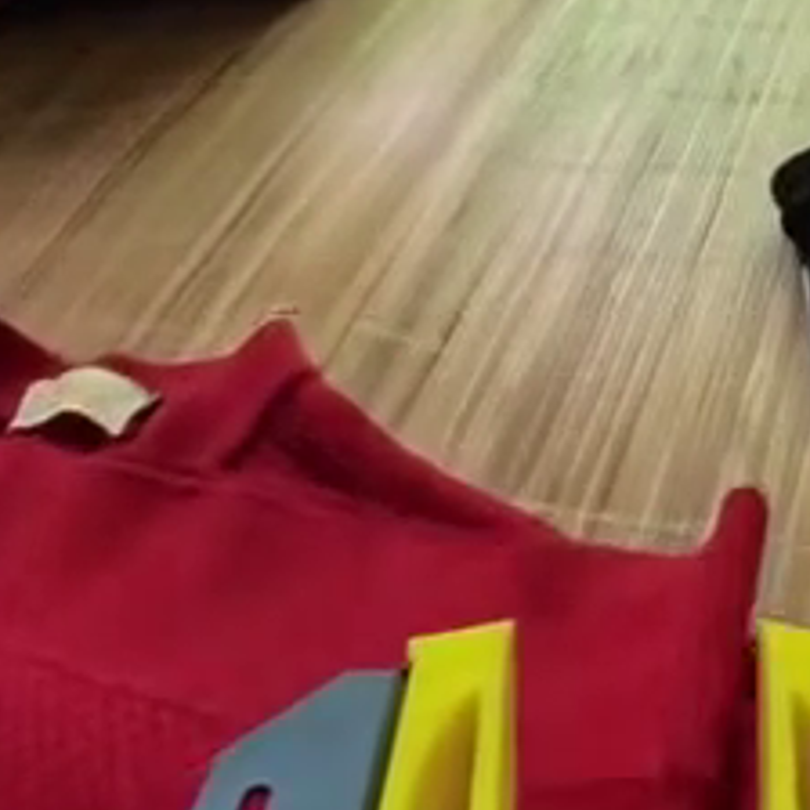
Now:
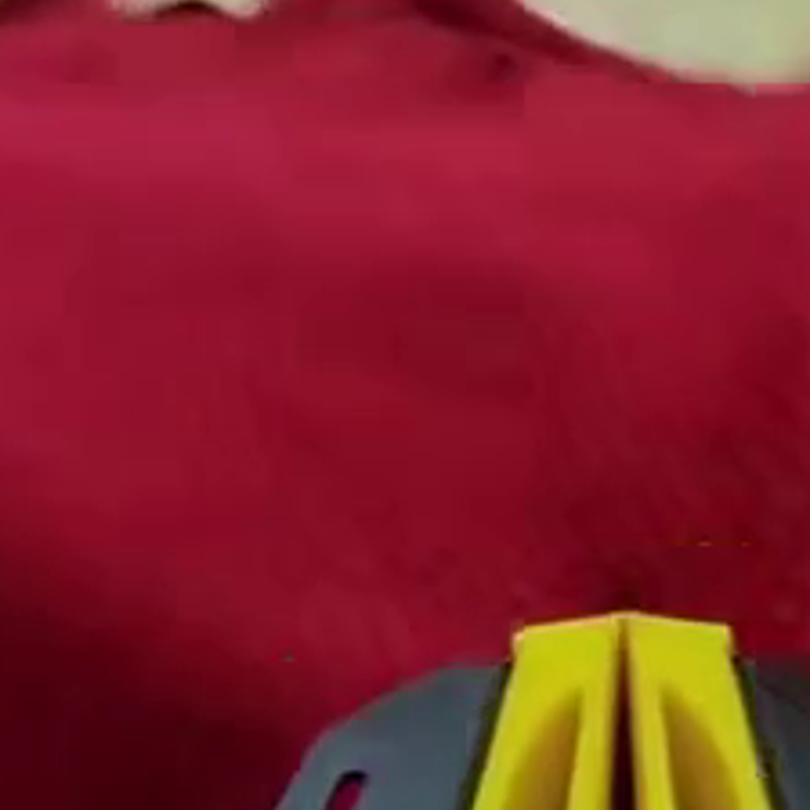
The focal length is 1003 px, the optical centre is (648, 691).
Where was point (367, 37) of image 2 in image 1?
[225, 490]
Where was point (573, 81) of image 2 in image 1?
[427, 548]
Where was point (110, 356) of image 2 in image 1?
out of view
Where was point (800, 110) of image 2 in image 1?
[642, 626]
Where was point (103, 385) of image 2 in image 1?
out of view
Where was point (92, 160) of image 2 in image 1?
out of view
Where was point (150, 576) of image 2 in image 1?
out of view
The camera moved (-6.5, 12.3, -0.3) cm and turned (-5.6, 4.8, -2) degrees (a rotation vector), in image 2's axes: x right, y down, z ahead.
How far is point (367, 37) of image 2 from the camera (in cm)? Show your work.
Same point in image 1: (225, 490)
Lens distortion: too large to triangulate
Estimated depth ≈ 29.6 cm
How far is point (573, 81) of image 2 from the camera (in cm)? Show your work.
Same point in image 1: (427, 548)
Lens distortion: too large to triangulate
Estimated depth ≈ 29.0 cm
